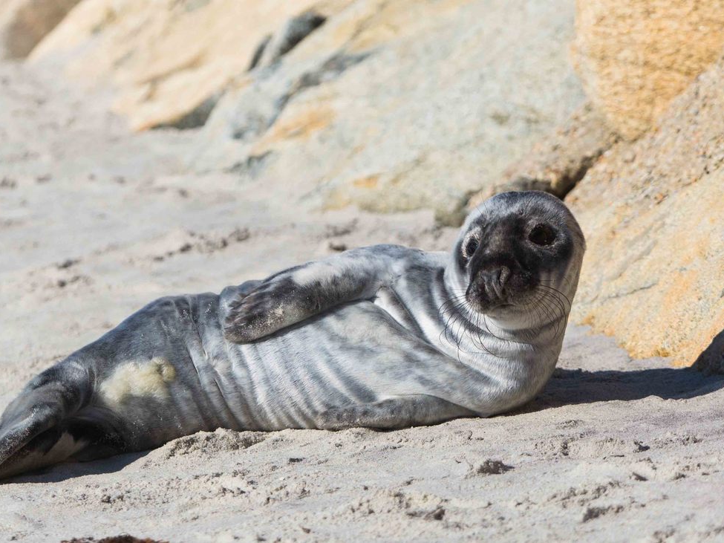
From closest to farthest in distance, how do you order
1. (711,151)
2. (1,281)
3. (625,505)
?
(625,505) → (711,151) → (1,281)

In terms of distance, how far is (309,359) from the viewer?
772cm

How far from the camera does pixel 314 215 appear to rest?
47.2 ft

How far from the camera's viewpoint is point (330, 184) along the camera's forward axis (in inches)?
577

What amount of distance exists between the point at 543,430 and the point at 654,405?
0.54m

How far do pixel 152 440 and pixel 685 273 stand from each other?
7.54 feet

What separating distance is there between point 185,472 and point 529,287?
1.26 m

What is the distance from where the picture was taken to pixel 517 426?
7181 mm

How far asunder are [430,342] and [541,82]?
6.35 m

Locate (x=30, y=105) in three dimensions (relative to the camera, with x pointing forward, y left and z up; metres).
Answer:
(22.89, 3.25, 1.62)

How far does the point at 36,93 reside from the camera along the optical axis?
2428 cm

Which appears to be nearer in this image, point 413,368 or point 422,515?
point 422,515

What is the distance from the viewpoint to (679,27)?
38.1ft

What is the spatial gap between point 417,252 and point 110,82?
1637 cm

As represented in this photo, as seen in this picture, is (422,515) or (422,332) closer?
(422,515)

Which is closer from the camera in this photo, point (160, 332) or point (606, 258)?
point (160, 332)

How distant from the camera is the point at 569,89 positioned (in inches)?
543

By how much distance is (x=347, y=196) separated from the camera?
14.3m

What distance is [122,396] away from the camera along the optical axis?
25.1 ft

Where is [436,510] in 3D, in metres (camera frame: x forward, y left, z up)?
(5.45, -0.17, -0.56)

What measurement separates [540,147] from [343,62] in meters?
4.62

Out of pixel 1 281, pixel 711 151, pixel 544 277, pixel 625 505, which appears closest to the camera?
pixel 625 505

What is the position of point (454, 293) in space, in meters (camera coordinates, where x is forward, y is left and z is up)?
(7.83, -0.31, -0.07)
